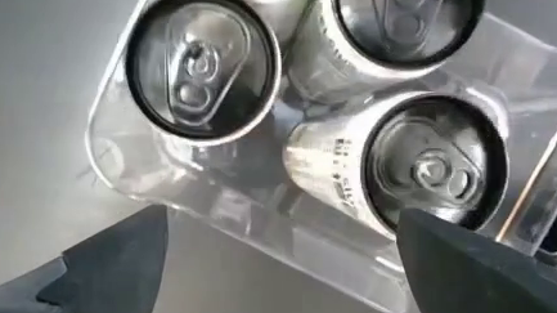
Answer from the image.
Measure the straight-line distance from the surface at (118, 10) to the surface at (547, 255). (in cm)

~34.1 cm.

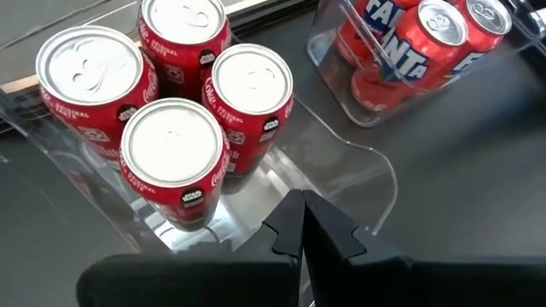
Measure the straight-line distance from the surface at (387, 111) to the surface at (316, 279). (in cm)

~32.1 cm.

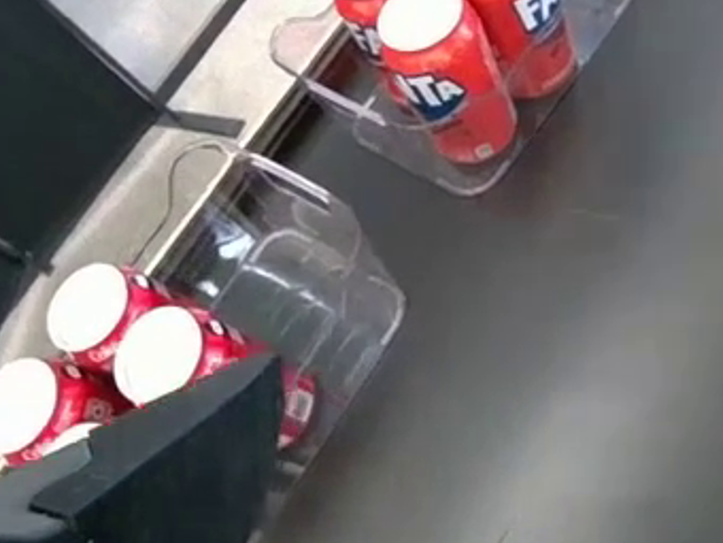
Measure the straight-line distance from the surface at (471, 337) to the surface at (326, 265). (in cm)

~13.5 cm.

